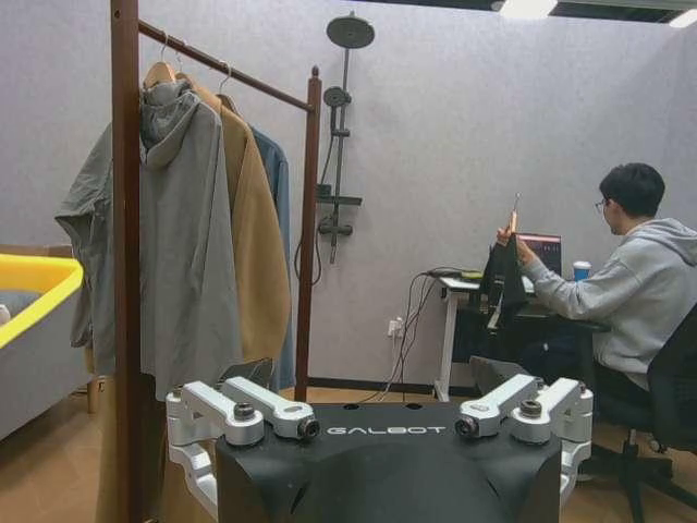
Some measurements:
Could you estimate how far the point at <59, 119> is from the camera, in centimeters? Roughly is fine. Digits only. 236
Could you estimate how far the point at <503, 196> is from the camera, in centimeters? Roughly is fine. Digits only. 241
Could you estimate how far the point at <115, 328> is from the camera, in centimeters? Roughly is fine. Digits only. 92
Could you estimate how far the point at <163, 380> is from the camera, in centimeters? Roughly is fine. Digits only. 87
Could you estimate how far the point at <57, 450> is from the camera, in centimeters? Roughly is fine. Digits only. 169
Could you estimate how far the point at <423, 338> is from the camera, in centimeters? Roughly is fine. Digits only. 250
